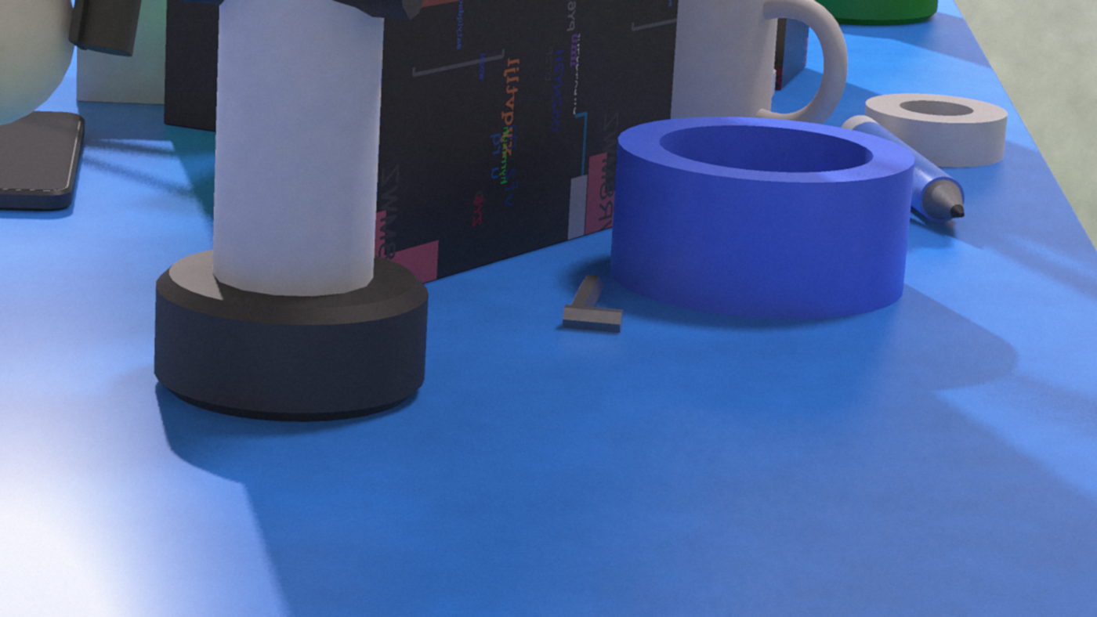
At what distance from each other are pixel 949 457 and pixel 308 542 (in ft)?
0.686

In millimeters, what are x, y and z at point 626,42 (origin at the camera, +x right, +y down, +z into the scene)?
(29, -99, 1153)

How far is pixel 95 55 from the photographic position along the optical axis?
133.3cm

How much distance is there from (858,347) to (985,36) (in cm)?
342.3

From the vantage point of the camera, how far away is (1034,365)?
102.0cm

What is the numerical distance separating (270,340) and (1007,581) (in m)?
0.229

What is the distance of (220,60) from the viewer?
0.920 m

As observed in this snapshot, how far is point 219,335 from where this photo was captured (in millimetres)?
909

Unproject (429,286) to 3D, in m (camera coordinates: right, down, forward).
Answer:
(-0.041, -0.008, 1.074)

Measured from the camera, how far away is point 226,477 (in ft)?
2.834

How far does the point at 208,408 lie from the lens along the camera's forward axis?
0.920 metres

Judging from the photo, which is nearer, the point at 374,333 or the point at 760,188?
the point at 374,333

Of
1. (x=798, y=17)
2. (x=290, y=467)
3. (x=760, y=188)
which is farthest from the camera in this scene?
(x=798, y=17)

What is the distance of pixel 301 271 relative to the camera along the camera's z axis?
91.8cm

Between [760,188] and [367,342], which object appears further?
[760,188]

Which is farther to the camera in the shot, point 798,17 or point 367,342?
point 798,17

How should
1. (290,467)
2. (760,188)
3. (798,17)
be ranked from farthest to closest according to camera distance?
(798,17) > (760,188) > (290,467)

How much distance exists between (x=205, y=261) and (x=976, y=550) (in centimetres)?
26.2

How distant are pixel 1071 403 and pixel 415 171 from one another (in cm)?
23.8

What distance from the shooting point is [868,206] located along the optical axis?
3.476 ft

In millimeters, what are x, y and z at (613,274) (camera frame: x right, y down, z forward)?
(23, -12, 1097)

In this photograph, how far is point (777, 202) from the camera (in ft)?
3.436

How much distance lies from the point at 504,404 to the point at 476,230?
0.161 metres
